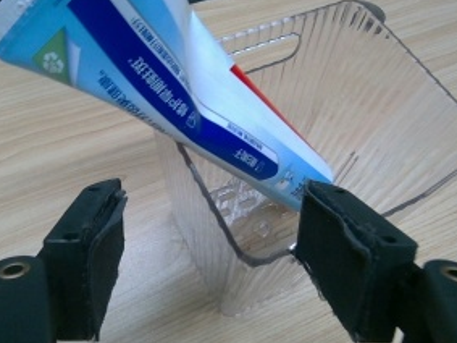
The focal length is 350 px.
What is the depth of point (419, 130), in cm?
15.6
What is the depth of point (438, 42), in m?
0.32
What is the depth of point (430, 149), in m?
0.15
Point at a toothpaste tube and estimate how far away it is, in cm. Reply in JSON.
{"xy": [123, 44], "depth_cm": 9.3}
